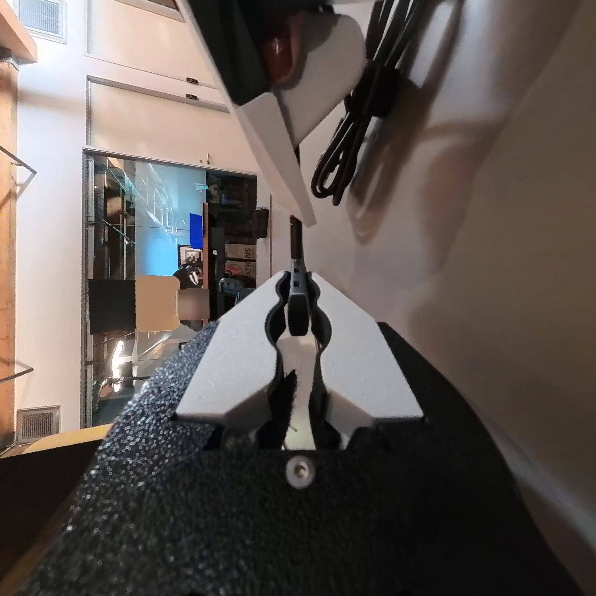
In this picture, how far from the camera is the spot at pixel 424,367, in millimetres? 77
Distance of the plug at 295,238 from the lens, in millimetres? 143
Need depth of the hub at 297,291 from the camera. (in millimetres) 112
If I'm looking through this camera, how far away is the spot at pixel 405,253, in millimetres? 138
